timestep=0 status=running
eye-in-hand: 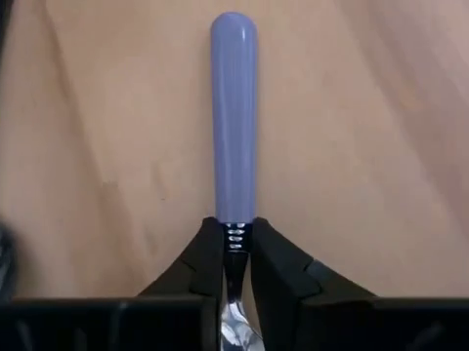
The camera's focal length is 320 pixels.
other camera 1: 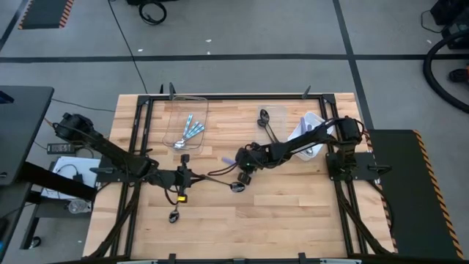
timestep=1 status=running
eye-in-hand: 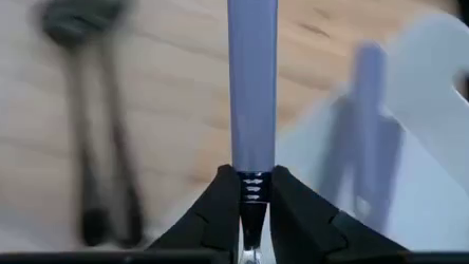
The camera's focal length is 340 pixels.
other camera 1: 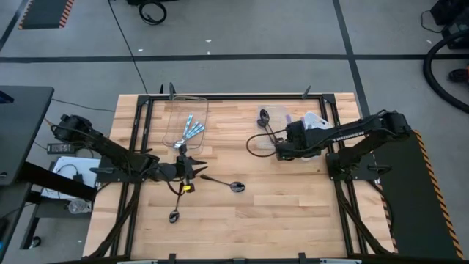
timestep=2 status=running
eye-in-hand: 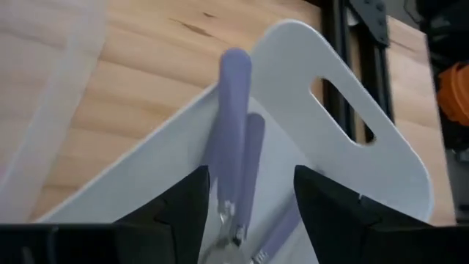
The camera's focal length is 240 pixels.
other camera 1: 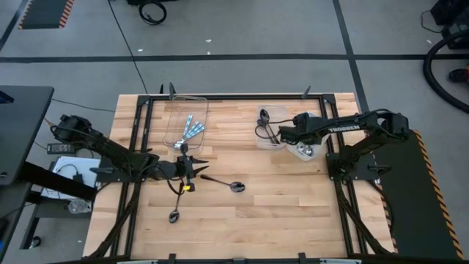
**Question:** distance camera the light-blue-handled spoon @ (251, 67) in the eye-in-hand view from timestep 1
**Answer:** approx. 9.0 centimetres

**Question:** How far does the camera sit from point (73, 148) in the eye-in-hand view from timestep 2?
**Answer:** approx. 15.1 centimetres

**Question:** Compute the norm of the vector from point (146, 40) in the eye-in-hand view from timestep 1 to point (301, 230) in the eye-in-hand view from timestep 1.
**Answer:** approx. 20.4 centimetres

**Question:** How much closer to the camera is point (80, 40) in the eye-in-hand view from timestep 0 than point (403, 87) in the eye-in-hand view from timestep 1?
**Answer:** 8.4 centimetres

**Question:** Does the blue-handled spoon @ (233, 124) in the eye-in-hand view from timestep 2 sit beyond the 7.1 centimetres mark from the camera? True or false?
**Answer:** true

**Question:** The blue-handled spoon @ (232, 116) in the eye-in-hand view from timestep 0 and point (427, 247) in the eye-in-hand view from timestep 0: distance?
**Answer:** approx. 7.9 centimetres

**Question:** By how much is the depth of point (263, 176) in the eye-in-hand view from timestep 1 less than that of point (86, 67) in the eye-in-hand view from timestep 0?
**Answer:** 2.5 centimetres

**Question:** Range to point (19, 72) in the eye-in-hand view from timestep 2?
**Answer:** approx. 15.0 centimetres

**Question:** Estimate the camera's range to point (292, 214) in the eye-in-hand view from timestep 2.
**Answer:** approx. 18.6 centimetres

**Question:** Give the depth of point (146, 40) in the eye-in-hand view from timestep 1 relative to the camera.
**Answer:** approx. 24.1 centimetres

